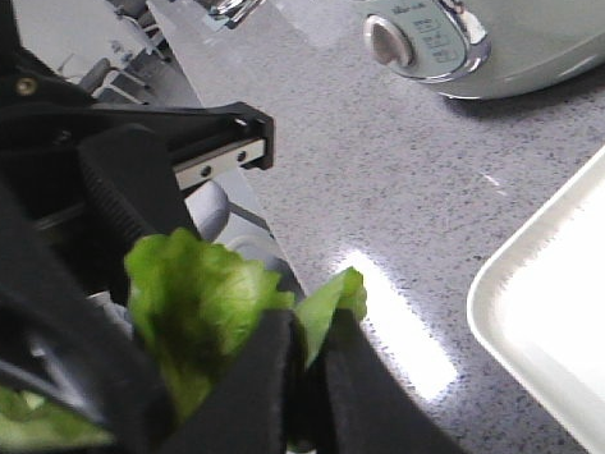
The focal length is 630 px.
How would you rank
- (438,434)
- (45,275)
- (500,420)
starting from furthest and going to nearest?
(500,420)
(45,275)
(438,434)

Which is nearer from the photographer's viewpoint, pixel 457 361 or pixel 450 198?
pixel 457 361

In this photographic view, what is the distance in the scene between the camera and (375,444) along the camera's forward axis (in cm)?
7.6

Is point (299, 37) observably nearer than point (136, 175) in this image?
No

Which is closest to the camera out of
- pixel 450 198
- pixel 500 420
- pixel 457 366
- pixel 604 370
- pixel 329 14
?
pixel 604 370

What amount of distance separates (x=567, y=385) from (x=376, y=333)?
0.399ft

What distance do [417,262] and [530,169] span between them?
0.279ft

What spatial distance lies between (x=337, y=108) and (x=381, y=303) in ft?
0.87

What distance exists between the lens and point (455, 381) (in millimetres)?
310

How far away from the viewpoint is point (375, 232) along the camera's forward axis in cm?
43.1

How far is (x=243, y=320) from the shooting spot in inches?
5.02

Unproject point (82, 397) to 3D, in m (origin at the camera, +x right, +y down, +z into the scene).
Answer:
(-0.046, 0.035, 0.135)

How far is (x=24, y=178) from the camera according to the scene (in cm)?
17.6

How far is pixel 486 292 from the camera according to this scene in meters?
0.32

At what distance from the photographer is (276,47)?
32.54 inches

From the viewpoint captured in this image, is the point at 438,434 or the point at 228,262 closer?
the point at 438,434

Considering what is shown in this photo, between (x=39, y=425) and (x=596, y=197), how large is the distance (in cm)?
26.9

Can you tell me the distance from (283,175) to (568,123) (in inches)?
10.56

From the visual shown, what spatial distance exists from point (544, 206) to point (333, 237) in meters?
0.17

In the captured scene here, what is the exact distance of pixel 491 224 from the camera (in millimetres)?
362

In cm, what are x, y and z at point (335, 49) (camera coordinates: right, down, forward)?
(3.7, -19.5, 68.8)

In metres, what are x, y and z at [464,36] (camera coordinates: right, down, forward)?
(0.091, -0.107, 0.354)

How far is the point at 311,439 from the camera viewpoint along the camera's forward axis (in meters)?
0.11
